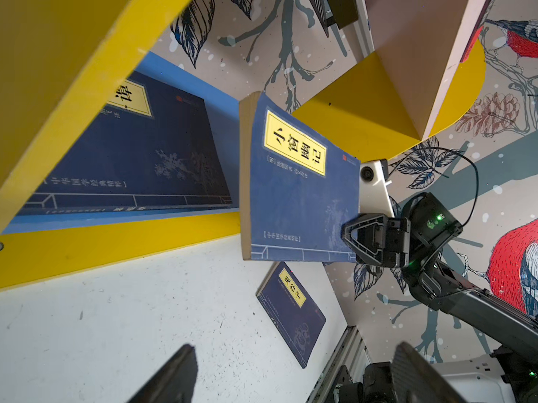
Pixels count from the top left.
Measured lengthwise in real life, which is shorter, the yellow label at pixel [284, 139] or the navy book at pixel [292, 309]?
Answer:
the yellow label
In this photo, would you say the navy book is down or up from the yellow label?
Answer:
down
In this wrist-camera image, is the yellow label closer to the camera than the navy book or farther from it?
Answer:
closer
